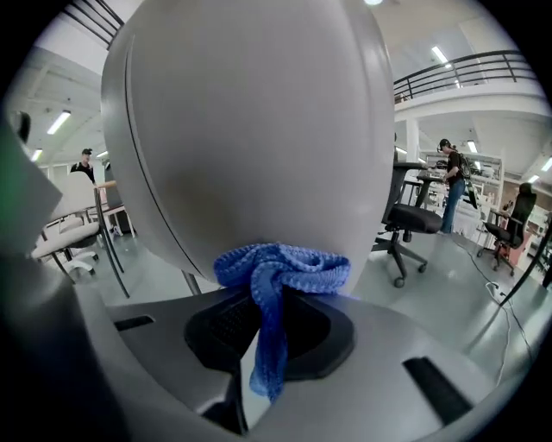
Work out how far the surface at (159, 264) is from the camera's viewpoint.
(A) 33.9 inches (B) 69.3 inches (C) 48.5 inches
A
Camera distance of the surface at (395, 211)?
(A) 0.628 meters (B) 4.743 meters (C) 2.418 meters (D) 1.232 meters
A
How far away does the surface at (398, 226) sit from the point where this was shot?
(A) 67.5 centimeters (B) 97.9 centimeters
A
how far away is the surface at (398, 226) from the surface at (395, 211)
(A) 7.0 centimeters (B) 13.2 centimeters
B
